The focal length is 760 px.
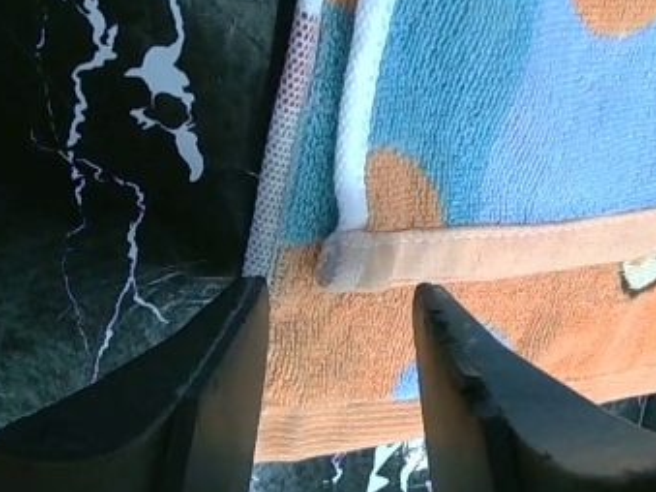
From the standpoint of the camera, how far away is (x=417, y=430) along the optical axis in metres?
0.20

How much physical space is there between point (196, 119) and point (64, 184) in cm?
2.5

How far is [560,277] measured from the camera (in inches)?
7.64

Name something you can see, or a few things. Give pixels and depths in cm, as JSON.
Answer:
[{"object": "orange hem", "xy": [540, 318], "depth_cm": 20.0}]

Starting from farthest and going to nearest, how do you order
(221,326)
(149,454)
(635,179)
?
1. (635,179)
2. (221,326)
3. (149,454)

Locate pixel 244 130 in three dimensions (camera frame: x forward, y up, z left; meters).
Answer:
(0.141, 0.022, 0.016)

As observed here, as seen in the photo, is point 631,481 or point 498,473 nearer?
point 631,481

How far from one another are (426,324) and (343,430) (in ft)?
0.22

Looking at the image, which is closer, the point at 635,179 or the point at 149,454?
the point at 149,454

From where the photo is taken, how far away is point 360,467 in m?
0.21

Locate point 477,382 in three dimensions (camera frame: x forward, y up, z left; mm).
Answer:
(94, -17, -18)

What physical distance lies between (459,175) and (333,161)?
1.20 inches

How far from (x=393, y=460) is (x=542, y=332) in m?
0.05

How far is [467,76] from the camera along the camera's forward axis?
0.15m

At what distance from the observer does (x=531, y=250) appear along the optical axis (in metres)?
0.18

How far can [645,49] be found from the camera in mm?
167

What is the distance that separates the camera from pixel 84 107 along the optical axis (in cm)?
12.6

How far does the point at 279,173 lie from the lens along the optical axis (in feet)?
0.48
